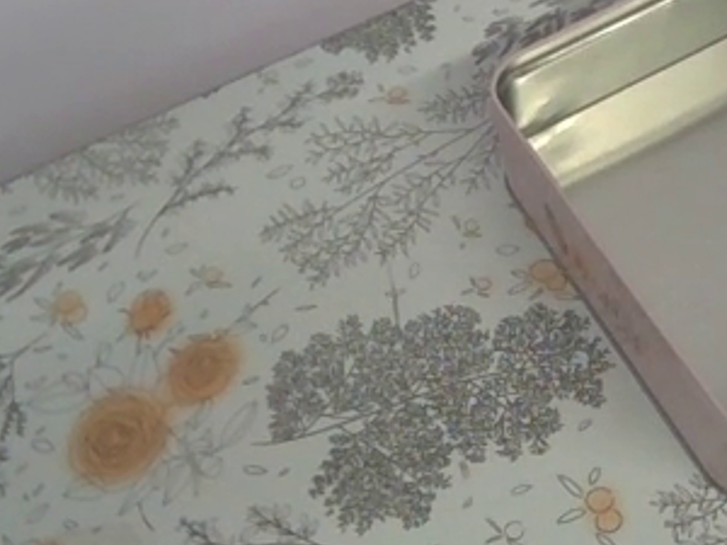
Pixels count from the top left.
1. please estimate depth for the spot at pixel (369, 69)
48.7 centimeters
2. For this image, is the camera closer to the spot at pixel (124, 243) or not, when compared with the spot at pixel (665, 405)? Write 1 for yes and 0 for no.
0
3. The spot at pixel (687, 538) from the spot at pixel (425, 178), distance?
18.6 centimeters
